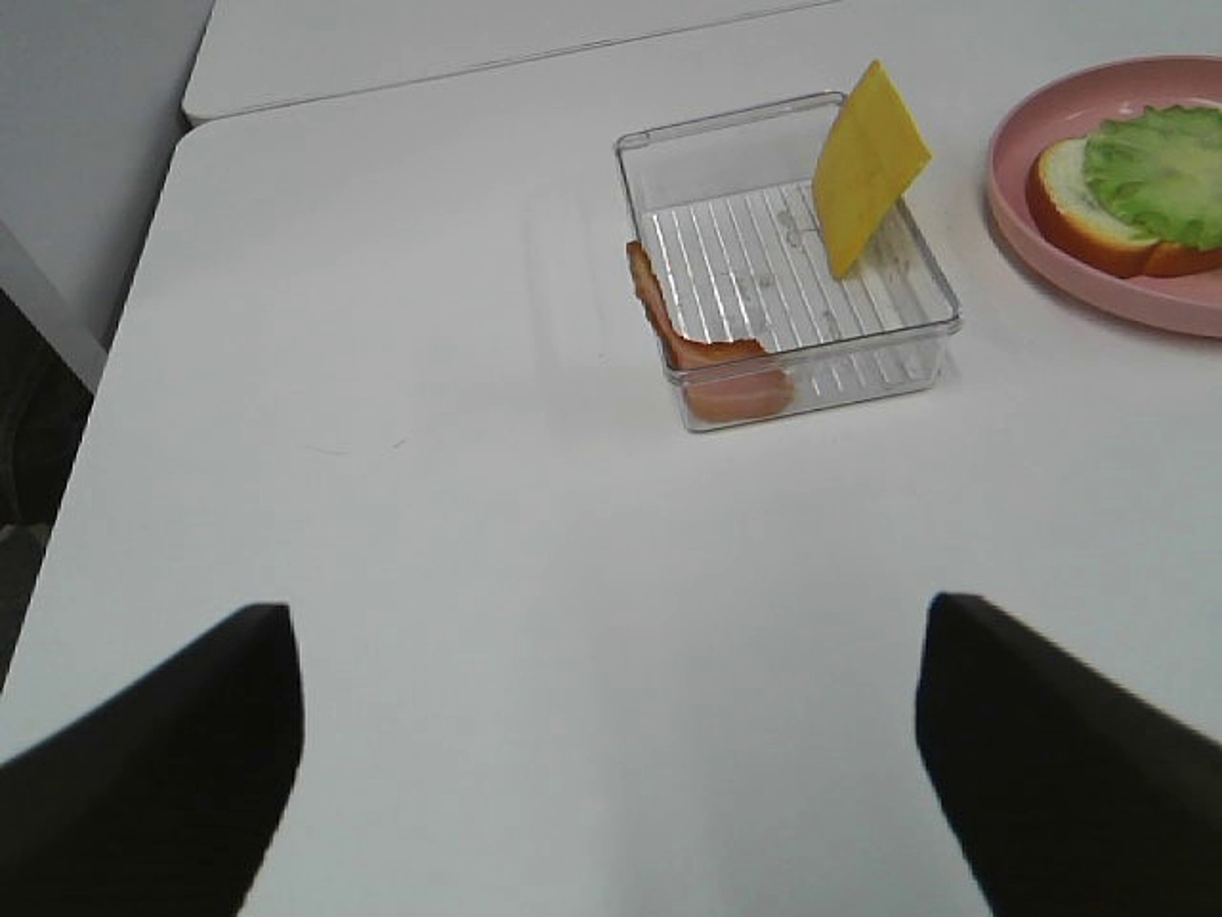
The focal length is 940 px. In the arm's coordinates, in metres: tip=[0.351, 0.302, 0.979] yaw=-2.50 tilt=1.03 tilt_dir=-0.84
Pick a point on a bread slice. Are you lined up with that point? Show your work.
Bread slice: pixel (1066, 211)
Spot straight below the gripper: below the picture
Gap right in the picture: about 0.203 m
Gap up in the picture: about 0.324 m
Picture right, in the arm's axes = (cos(yaw), sin(yaw)) = (cos(-2.50), sin(-2.50)) = (-0.801, -0.598)
Picture up, in the arm's axes = (-sin(yaw), cos(yaw)) = (0.598, -0.801)
Move = gap right * picture right + gap up * picture up = 0.203 * (-0.801, -0.598) + 0.324 * (0.598, -0.801) = (0.031, -0.381) m
Target = tip + move = (0.351, 0.302) + (0.031, -0.381) = (0.382, -0.079) m
Length of the move = sqrt(0.031^2 + (-0.381)^2) = 0.382 m
Lined up (within 0.02 m)? 0.382 >= 0.02, so no
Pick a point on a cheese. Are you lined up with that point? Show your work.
Cheese: pixel (871, 157)
Spot straight below the gripper: below the picture
Gap right in the picture: about 0.110 m
Gap up in the picture: about 0.351 m
Picture right, in the arm's axes = (cos(yaw), sin(yaw)) = (cos(-2.50), sin(-2.50)) = (-0.801, -0.598)
Picture up, in the arm's axes = (-sin(yaw), cos(yaw)) = (0.598, -0.801)
Move = gap right * picture right + gap up * picture up = 0.110 * (-0.801, -0.598) + 0.351 * (0.598, -0.801) = (0.122, -0.347) m
Target = tip + move = (0.351, 0.302) + (0.122, -0.347) = (0.473, -0.045) m
Length of the move = sqrt(0.122^2 + (-0.347)^2) = 0.368 m
Lined up (within 0.02 m)? 0.368 >= 0.02, so no
